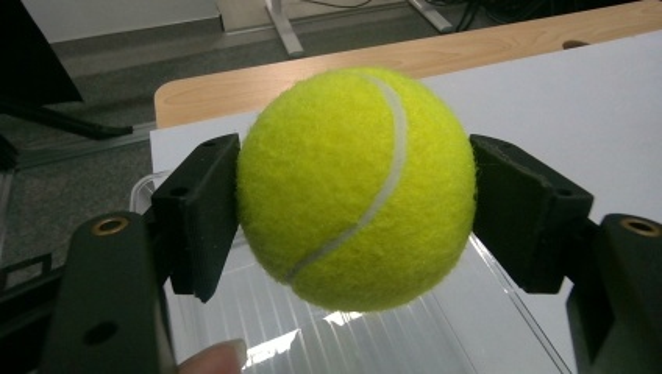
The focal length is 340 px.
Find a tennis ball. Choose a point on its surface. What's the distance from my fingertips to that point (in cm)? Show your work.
Where the fingertips would meet: at (345, 172), depth ~ 10.8 cm
Tennis ball: at (356, 173), depth ~ 7.9 cm
Forward = object depth - fingertip depth = 7.9 - 10.8 = -2.9 cm
Right of the fingertips ~ 0.1 cm
Down from the fingertips ~ 0.2 cm
Distance = sqrt(forward**2 + right**2 + down**2) = sqrt((-2.9)**2 + 0.1**2 + 0.2**2) = 2.9 cm
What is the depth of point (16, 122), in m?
1.251
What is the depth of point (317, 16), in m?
1.803
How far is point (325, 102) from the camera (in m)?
0.086
